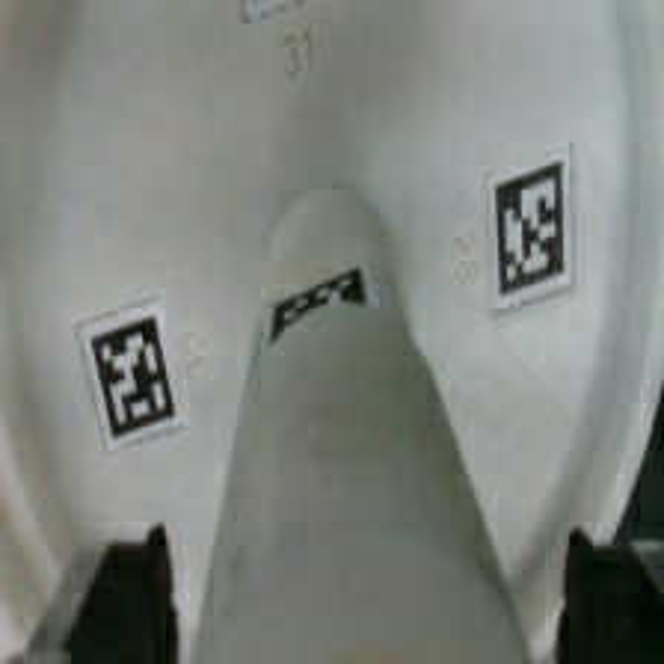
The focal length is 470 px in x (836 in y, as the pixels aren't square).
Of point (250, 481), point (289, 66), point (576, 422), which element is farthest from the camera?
point (576, 422)

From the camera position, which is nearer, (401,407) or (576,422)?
(401,407)

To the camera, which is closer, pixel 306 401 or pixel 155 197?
pixel 306 401

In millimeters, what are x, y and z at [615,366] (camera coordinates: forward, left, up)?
(152, -90, -7)

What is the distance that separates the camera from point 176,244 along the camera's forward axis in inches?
5.46

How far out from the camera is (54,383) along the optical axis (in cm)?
14.5

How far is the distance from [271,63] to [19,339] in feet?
0.289

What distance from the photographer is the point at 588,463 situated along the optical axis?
0.521 feet

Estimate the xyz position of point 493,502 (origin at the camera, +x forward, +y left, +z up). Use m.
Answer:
(0.163, -0.055, -0.034)

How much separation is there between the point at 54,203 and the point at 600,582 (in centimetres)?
14.2

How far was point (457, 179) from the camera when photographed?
139mm

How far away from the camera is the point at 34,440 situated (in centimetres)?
14.5

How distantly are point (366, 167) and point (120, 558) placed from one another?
88 millimetres

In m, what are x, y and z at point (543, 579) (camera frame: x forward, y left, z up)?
(0.166, -0.073, -0.050)

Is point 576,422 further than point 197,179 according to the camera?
Yes

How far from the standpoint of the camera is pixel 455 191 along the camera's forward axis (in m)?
0.140

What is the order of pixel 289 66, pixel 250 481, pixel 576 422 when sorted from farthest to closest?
1. pixel 576 422
2. pixel 289 66
3. pixel 250 481

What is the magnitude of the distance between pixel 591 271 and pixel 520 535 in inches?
2.24

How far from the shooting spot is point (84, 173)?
5.22 inches

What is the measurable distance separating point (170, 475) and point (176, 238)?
0.046 meters

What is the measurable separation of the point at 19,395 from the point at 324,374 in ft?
0.390

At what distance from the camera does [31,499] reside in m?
0.144

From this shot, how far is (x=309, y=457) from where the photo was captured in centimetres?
5.5
